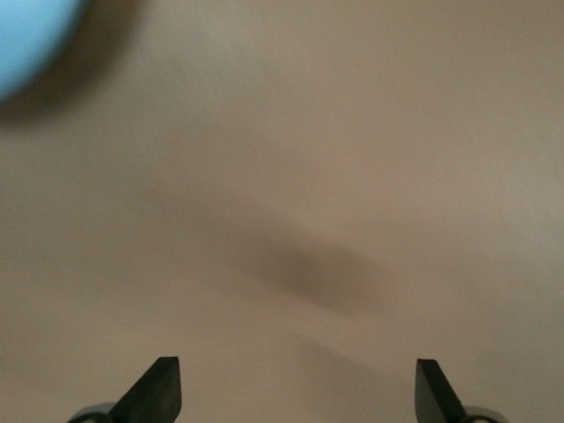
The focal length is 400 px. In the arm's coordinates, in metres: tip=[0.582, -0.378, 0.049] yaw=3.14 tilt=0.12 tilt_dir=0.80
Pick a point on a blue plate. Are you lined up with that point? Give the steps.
Blue plate: pixel (34, 11)
Spot straight below the gripper: (312, 325)
Gap right in the image ≈ -0.130 m
Gap up in the image ≈ 0.164 m
Image right, in the arm's axes = (cos(yaw), sin(yaw)) = (cos(3.14), sin(3.14)) = (-1.000, 0.002)
Image up, in the arm's axes = (-sin(yaw), cos(yaw)) = (-0.002, -1.000)
Move = gap right × image right + gap up × image up = -0.130 × (-1.000, 0.002) + 0.164 × (-0.002, -1.000) = (0.130, -0.164) m
Target = tip + move = (0.582, -0.378) + (0.130, -0.164) = (0.712, -0.542) m
Distance to move = √(0.130² + (-0.164)²) = 0.209 m
Lined up (within 0.02 m)? 0.209 ≥ 0.02, so no
